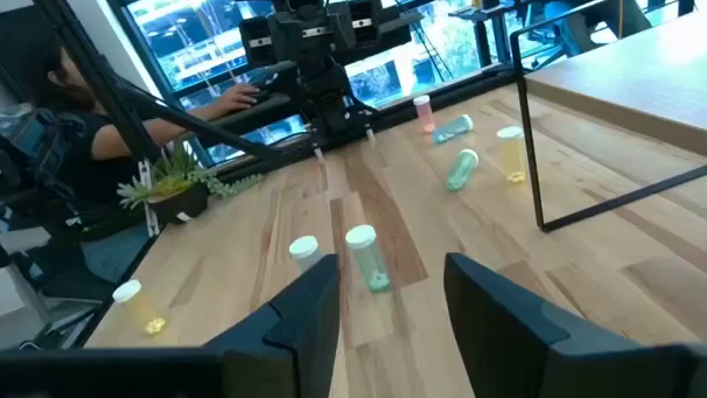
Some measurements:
**Is the distance from the camera to pixel <260, 100> greater than the distance to pixel <246, 249>? Yes or no?**
yes

**Is pixel <338, 342> nearer than 60 centimetres to the camera or not? Yes or no?**
yes

**What's the range from the camera to pixel <592, 244> in centimetres? Just the number.**
31.4

